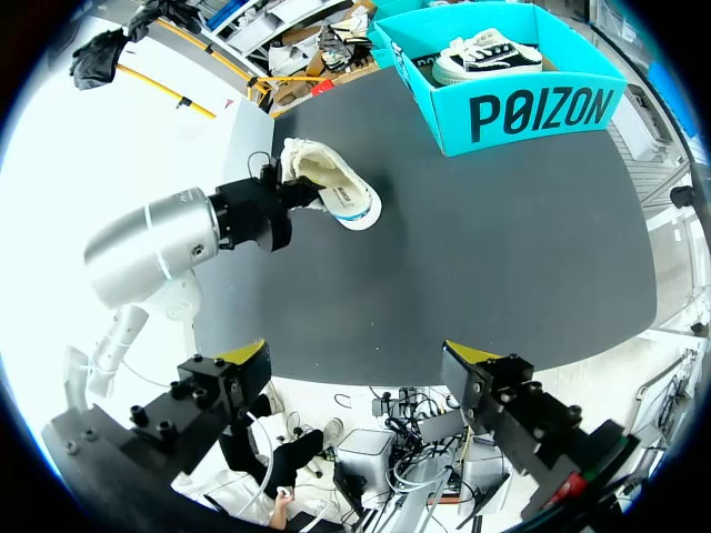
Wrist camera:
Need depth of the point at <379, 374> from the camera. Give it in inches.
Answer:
13.7
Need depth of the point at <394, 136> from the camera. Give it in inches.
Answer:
15.2
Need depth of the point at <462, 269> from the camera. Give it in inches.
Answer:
12.4
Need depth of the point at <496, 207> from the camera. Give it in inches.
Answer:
11.9
